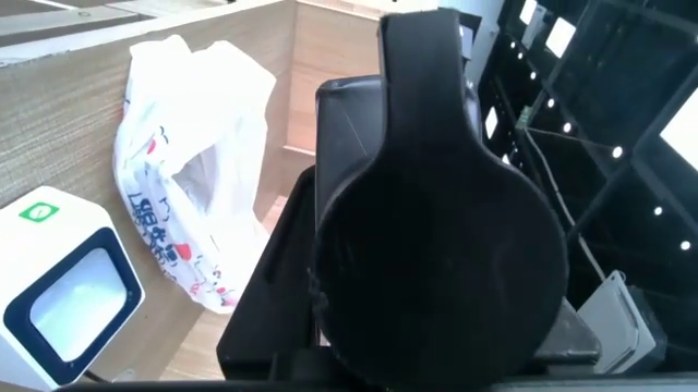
Looking at this photo, is point 120,344 farther from the camera than point 15,215? True or false?
True
What is the distance between the camera and point 58,111? Report lengths in centimeters.
26
If I'm looking through this camera, how far away is point 27,341? Report lengths in centimeters.
22
Which is farther from the spot the photo was taken from, point 104,139 or point 88,313?
point 104,139
In the actual world, point 27,341 is how far from point 120,344? Report lengths in centimeters.
22
What depth does the camera see point 77,179 at? Report lengths in centimeters.
29
